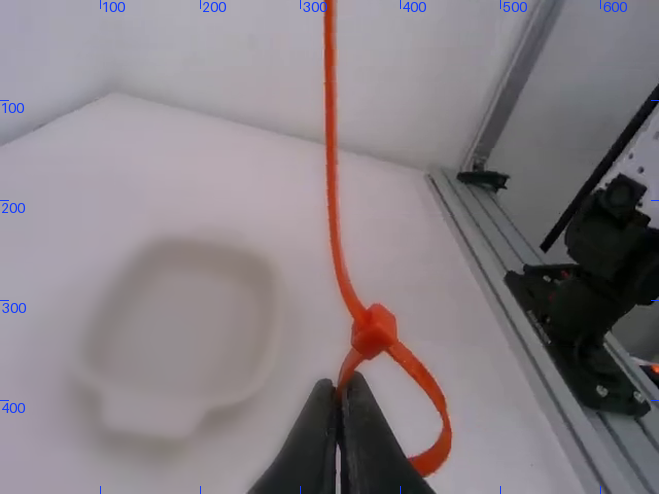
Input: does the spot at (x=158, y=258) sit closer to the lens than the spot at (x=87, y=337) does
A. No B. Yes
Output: A
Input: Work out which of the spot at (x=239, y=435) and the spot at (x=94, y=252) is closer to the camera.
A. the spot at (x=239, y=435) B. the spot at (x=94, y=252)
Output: A
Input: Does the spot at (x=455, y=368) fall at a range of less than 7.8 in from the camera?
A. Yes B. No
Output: B
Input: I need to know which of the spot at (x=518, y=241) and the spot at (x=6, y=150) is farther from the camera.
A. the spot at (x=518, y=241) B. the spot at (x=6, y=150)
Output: A
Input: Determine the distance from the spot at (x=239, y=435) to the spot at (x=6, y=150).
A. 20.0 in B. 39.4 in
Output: A
